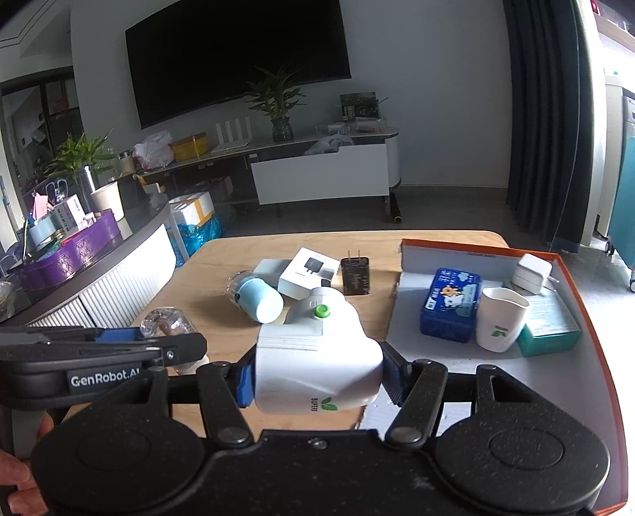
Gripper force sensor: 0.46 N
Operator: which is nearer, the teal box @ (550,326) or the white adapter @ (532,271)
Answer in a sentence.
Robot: The teal box is nearer the lens.
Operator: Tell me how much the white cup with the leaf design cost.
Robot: Can't tell from the photo.
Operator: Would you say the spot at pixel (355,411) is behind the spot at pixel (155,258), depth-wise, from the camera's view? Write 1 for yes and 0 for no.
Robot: 0
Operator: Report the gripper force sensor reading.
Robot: The gripper force sensor reads 0.46 N.
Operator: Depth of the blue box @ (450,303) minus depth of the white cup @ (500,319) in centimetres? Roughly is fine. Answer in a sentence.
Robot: I'd say 5 cm.
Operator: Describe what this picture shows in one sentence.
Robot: A black gripper holds a white object with a green button over a wooden table with small items and an orange-edged tray, in a room with a wall-mounted TV and plants.
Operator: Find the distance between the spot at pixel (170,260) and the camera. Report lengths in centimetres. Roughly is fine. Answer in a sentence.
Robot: It's 81 cm away.
